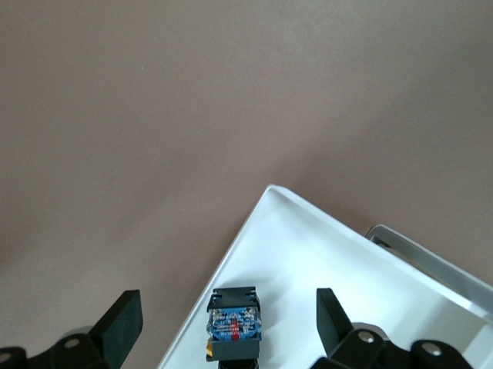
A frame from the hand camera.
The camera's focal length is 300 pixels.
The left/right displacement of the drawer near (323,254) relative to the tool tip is 6.8 cm to the right.
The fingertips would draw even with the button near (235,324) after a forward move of 3.3 cm.
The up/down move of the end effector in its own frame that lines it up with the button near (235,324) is 3.8 cm down.
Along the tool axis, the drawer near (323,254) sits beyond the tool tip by 6.0 cm.
